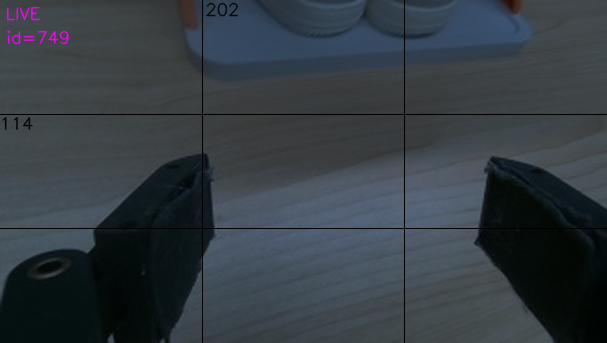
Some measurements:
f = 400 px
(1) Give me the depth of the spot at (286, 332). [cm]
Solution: 15.1 centimetres
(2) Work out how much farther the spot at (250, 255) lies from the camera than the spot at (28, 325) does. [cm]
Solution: 11.2 centimetres
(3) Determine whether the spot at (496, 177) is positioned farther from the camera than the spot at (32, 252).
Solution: nope
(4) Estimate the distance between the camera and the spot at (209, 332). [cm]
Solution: 14.6 centimetres
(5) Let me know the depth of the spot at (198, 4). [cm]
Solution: 23.4 centimetres
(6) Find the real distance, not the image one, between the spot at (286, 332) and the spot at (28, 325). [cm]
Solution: 11.0 centimetres
